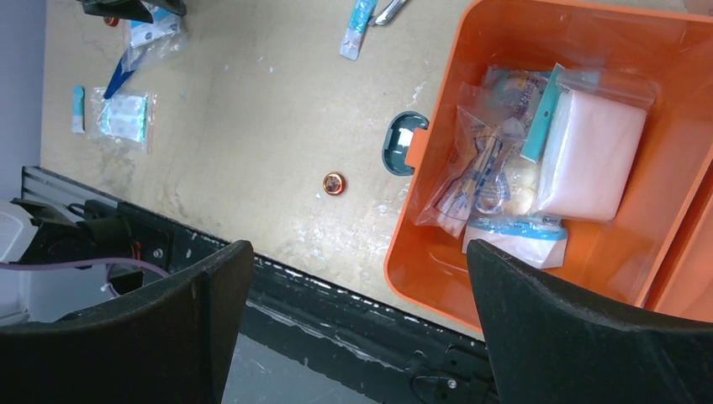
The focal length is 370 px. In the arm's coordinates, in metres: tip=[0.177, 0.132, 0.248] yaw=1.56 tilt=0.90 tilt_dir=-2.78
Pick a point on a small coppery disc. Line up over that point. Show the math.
Small coppery disc: at (335, 184)
Going straight down, the gripper lands at: (447, 211)
Error right in the image ≈ -0.140 m
Error up in the image ≈ 0.021 m
Image right, in the arm's axes = (cos(yaw), sin(yaw)) = (cos(1.56), sin(1.56)) = (0.011, 1.000)
Image up, in the arm's axes = (-sin(yaw), cos(yaw)) = (-1.000, 0.011)
Move = error right * image right + error up * image up = -0.140 * (0.011, 1.000) + 0.021 * (-1.000, 0.011) = (-0.023, -0.140) m
Goal = tip + move = (0.177, 0.132) + (-0.023, -0.140) = (0.154, -0.008) m
Distance to move = sqrt((-0.023)^2 + (-0.140)^2) = 0.142 m
Lined up before moving (within 0.02 m)? 0.142 >= 0.02, so no
